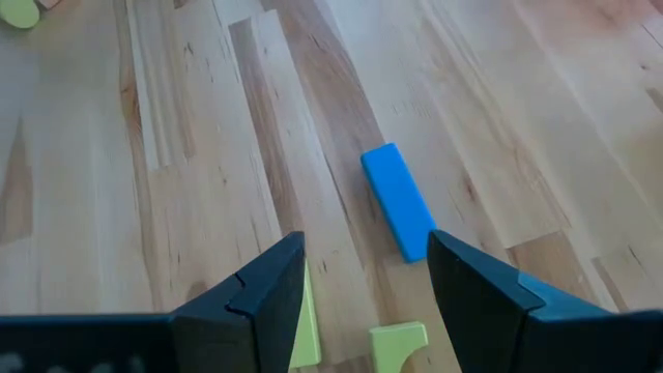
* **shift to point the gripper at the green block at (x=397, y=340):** Right 2.5 centimetres; down 9.5 centimetres
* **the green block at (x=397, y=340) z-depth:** 19.3 centimetres
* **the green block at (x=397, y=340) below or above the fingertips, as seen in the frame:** Below
